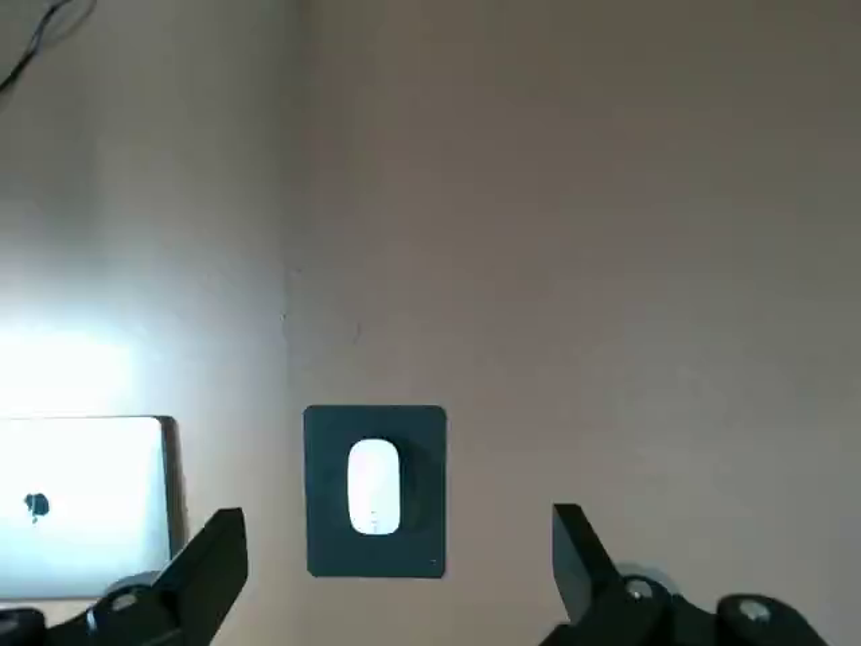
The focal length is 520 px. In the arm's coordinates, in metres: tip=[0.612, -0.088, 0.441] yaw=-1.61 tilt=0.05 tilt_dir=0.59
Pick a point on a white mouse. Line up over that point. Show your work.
White mouse: pixel (374, 460)
Spot straight below the gripper: (438, 346)
Offset right in the image ≈ -0.071 m
Offset up in the image ≈ -0.126 m
Image right, in the arm's axes = (cos(yaw), sin(yaw)) = (cos(-1.61), sin(-1.61)) = (-0.039, -0.999)
Image up, in the arm's axes = (-sin(yaw), cos(yaw)) = (0.999, -0.039)
Move = offset right · image right + offset up · image up = -0.071 · (-0.039, -0.999) + (-0.126) · (0.999, -0.039) = (-0.123, 0.076) m
Goal = tip + move = (0.612, -0.088) + (-0.123, 0.076) = (0.489, -0.012) m
Distance to move = √((-0.123)² + 0.076²) = 0.145 m
Lined up already (within 0.02 m)? 0.145 ≥ 0.02, so no
